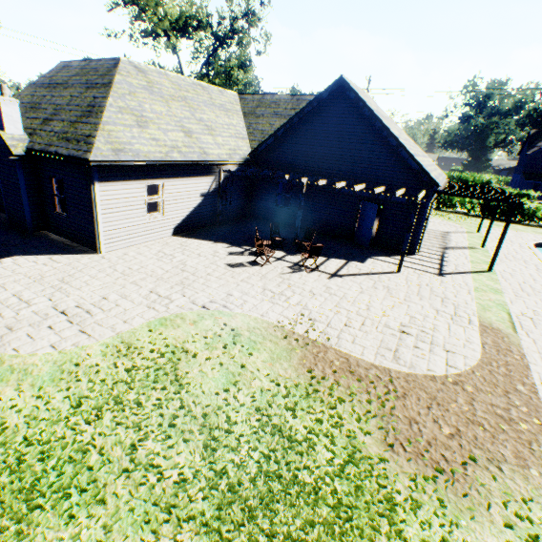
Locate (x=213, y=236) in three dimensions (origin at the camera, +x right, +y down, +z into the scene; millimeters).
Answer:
(-2875, -1755, 14962)

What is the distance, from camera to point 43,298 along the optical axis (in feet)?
26.9

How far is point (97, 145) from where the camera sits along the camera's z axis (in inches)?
408

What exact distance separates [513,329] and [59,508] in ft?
38.3

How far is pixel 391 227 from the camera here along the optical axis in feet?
51.0

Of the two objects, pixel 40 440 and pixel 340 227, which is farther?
pixel 340 227

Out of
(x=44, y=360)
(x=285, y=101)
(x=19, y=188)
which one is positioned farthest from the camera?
(x=285, y=101)

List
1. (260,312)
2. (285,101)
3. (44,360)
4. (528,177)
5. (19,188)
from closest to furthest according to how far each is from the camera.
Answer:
(44,360)
(260,312)
(19,188)
(285,101)
(528,177)

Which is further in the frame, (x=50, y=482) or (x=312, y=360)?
(x=312, y=360)

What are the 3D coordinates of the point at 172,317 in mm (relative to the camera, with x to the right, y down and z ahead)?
(-2629, 1209, 8072)

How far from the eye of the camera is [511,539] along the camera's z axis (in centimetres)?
425

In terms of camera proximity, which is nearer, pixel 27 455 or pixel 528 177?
pixel 27 455

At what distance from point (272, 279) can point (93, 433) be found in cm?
719

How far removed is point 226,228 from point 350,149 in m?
7.60

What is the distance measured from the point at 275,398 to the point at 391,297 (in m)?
6.40

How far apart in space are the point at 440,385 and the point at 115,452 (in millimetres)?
6367

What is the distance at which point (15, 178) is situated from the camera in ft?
39.4

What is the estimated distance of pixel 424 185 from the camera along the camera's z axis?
14.3 m

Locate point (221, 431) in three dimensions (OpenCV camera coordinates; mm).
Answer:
(-824, 2654, 5161)

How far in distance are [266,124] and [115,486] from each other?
2007 centimetres

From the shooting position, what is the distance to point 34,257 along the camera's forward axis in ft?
34.6

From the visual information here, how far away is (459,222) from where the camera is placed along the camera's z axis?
25.0 metres

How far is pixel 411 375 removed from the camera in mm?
7028
